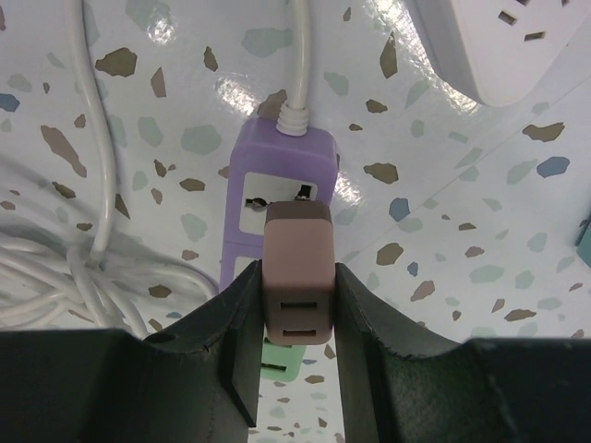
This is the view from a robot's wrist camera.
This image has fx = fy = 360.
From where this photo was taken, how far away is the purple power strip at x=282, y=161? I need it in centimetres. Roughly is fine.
The depth is 16 centimetres.
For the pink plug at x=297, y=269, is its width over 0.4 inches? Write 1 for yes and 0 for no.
1
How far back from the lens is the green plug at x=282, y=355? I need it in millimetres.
Estimated at 163 millimetres.
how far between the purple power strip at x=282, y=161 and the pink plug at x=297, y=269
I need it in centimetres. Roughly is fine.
Estimated: 5 centimetres.
